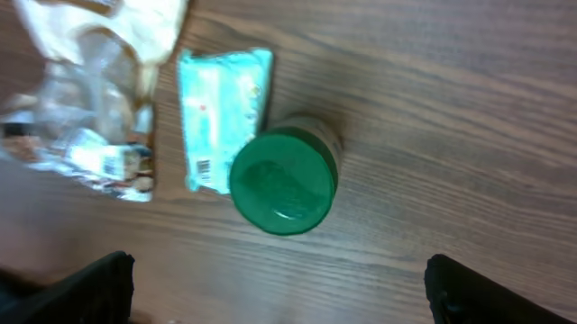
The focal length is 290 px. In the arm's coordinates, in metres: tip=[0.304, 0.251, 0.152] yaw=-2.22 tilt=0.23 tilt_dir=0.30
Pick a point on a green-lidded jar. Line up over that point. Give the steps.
Green-lidded jar: at (283, 183)
Where the gripper would land: (312, 183)
Offset right in the image ≈ -0.017 m
Offset up in the image ≈ 0.000 m
Image right, in the arm's axes = (cos(yaw), sin(yaw)) = (cos(-2.22), sin(-2.22)) = (-0.605, -0.797)
Image up, in the arm's axes = (-sin(yaw), cos(yaw)) = (0.797, -0.605)
Move = offset right · image right + offset up · image up = -0.017 · (-0.605, -0.797) + 0.000 · (0.797, -0.605) = (0.010, 0.014) m
New position = tip + move = (0.304, 0.251) + (0.010, 0.014) = (0.314, 0.265) m
Distance to move = √(0.010² + 0.014²) = 0.017 m
Lined up before moving (within 0.02 m)? 0.017 < 0.02, so yes
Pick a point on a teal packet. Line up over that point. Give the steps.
Teal packet: at (221, 117)
Where the gripper would land: (312, 183)
Offset right in the image ≈ -0.081 m
Offset up in the image ≈ 0.027 m
Image right, in the arm's axes = (cos(yaw), sin(yaw)) = (cos(-2.22), sin(-2.22)) = (-0.605, -0.797)
Image up, in the arm's axes = (-sin(yaw), cos(yaw)) = (0.797, -0.605)
Move = offset right · image right + offset up · image up = -0.081 · (-0.605, -0.797) + 0.027 · (0.797, -0.605) = (0.071, 0.048) m
New position = tip + move = (0.304, 0.251) + (0.071, 0.048) = (0.375, 0.299) m
Distance to move = √(0.071² + 0.048²) = 0.086 m
Lined up before moving (within 0.02 m)? 0.086 ≥ 0.02, so no
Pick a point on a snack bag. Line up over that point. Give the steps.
Snack bag: at (81, 135)
Where the gripper would land: (312, 183)
Offset right in the image ≈ -0.215 m
Offset up in the image ≈ 0.007 m
Image right, in the arm's axes = (cos(yaw), sin(yaw)) = (cos(-2.22), sin(-2.22)) = (-0.605, -0.797)
Image up, in the arm's axes = (-sin(yaw), cos(yaw)) = (0.797, -0.605)
Move = offset right · image right + offset up · image up = -0.215 · (-0.605, -0.797) + 0.007 · (0.797, -0.605) = (0.136, 0.167) m
New position = tip + move = (0.304, 0.251) + (0.136, 0.167) = (0.440, 0.418) m
Distance to move = √(0.136² + 0.167²) = 0.215 m
Lined up before moving (within 0.02 m)? 0.215 ≥ 0.02, so no
